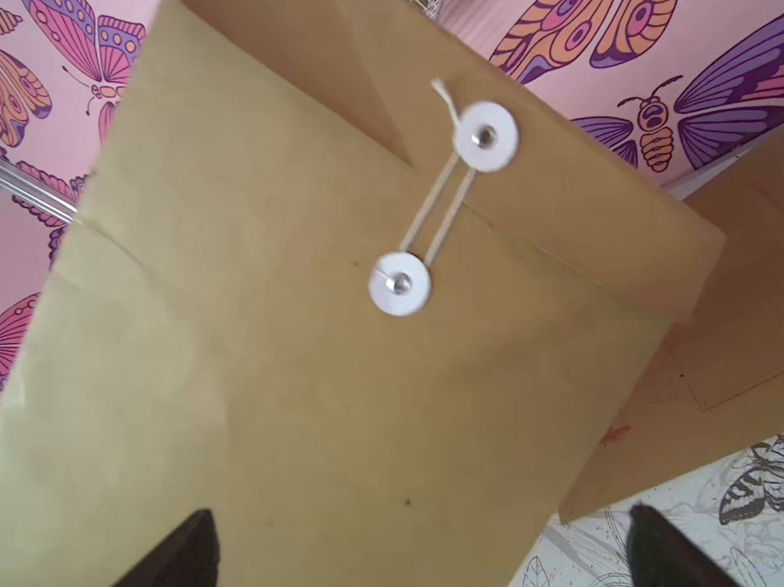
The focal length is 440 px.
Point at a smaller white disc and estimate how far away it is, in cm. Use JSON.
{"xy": [398, 274], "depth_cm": 16.6}
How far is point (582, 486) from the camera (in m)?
0.41
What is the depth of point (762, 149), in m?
0.42
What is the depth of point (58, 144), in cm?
70.8
